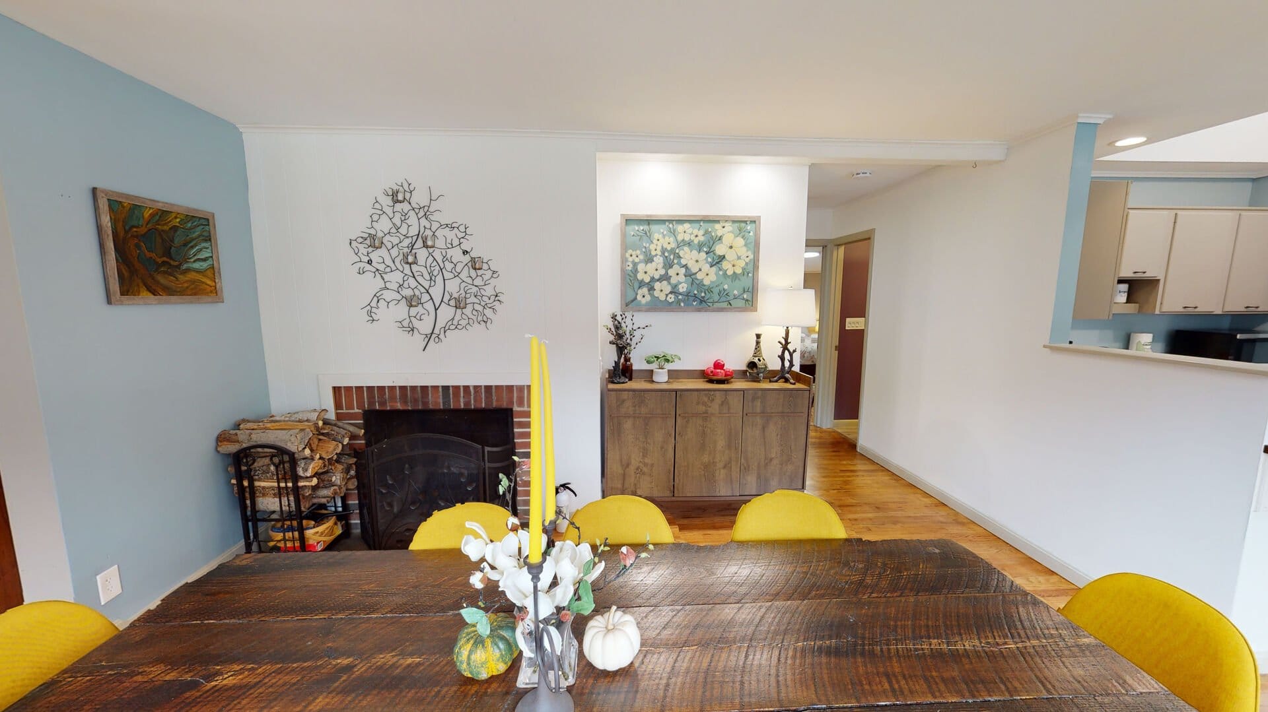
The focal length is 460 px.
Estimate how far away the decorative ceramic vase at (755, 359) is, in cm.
340.0
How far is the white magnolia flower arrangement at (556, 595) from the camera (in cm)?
85.5
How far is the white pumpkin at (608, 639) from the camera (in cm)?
92.8
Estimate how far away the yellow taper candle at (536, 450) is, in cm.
78.6
